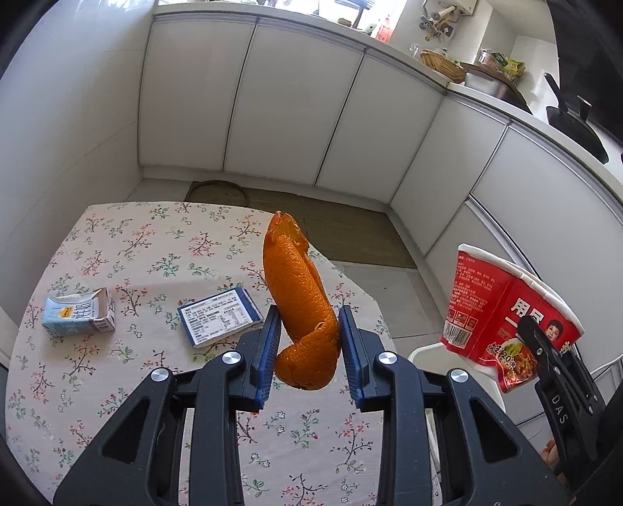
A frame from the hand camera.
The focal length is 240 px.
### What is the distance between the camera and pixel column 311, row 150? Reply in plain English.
Seen from the camera, pixel column 311, row 150 lies at a depth of 90.8 centimetres.

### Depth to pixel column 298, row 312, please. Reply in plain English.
From the viewpoint of this photo, pixel column 298, row 312 is 10.2 centimetres away.

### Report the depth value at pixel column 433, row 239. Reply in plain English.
In this image, the depth of pixel column 433, row 239 is roughly 85.3 centimetres.

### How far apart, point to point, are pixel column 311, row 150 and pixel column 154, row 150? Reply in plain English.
Measured point to point, pixel column 311, row 150 and pixel column 154, row 150 are 66.0 centimetres apart.

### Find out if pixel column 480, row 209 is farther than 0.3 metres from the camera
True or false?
true

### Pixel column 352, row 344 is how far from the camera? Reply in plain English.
In this image, the depth of pixel column 352, row 344 is roughly 8.5 centimetres.

